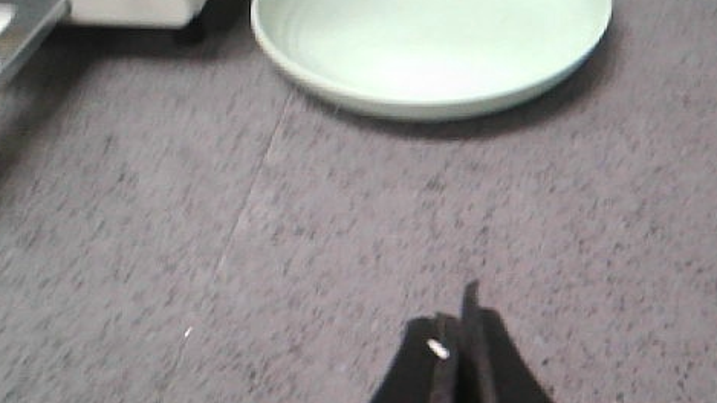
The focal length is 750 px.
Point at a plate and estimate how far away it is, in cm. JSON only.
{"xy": [410, 16], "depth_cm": 44.8}
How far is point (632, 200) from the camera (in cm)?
33.6
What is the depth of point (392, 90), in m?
0.393
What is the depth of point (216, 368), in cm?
27.5
